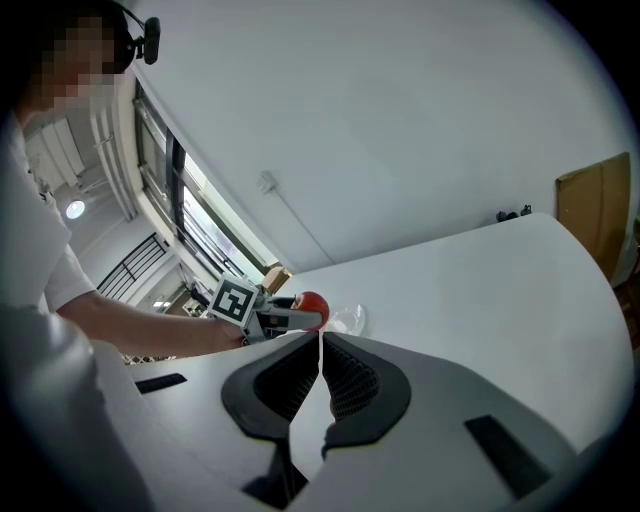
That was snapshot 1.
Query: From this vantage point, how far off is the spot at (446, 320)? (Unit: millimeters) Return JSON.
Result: {"value_mm": 234}
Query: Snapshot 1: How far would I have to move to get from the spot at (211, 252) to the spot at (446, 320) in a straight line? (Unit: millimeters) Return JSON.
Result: {"value_mm": 2702}
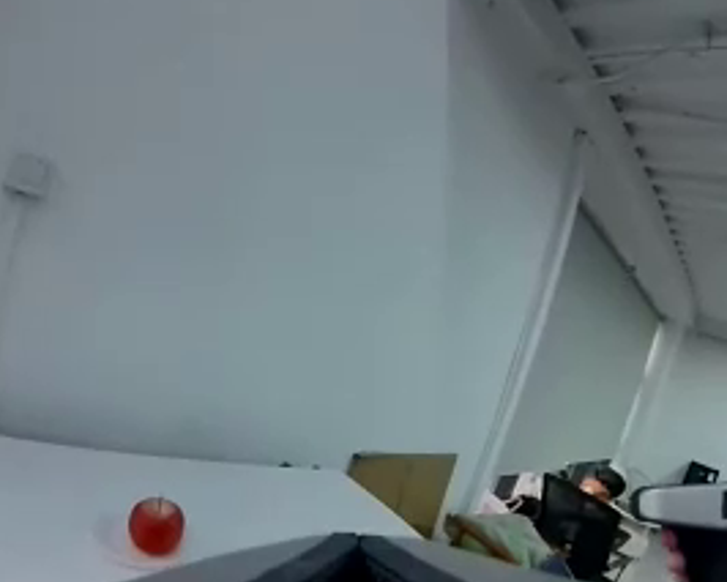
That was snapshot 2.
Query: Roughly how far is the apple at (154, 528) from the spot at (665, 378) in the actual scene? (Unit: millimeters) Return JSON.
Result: {"value_mm": 5962}
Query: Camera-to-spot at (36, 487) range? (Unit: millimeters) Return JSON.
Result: {"value_mm": 490}
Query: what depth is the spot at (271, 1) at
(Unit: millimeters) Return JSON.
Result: {"value_mm": 877}
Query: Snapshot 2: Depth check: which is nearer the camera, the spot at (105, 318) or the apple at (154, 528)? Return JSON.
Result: {"value": "apple at (154, 528)"}
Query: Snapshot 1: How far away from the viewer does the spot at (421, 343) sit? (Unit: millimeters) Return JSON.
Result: {"value_mm": 238}
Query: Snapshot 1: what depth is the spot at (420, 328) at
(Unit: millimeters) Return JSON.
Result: {"value_mm": 262}
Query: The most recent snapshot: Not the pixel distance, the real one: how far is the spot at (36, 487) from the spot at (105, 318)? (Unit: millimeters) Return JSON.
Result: {"value_mm": 353}
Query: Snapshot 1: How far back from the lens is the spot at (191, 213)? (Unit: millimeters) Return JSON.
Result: {"value_mm": 1757}
